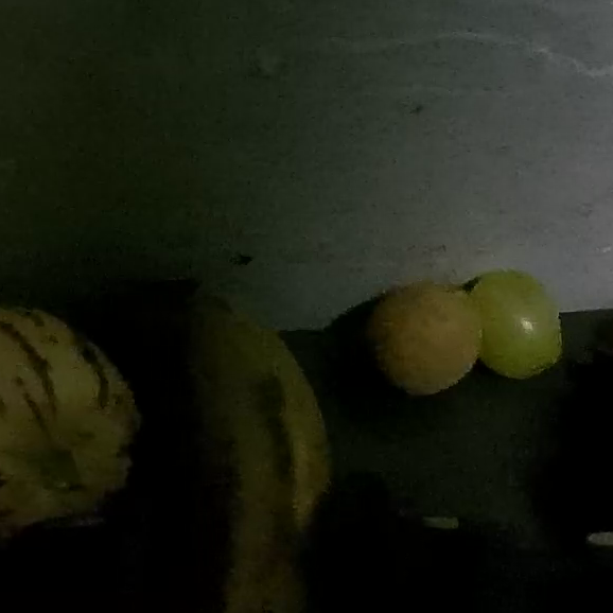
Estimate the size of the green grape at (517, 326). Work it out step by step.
Real size ≈ 2.8 cm
Edge pixels: (506, 270), (527, 377)
Size in pixels = √((527 - 506)² + (377 - 270)²) = 109 px
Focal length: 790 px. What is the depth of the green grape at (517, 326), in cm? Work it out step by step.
Distance from the camera = focal length · real size / size in pixels = 790 · 2.8 / 109 = 20.3 cm
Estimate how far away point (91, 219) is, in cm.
15.9
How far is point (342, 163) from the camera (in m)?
0.159
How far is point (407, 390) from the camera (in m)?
0.184
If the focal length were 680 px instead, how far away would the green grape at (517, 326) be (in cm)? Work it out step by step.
Distance from the camera = focal length · real size / size in pixels = 680 · 2.8 / 109 = 17.5 cm
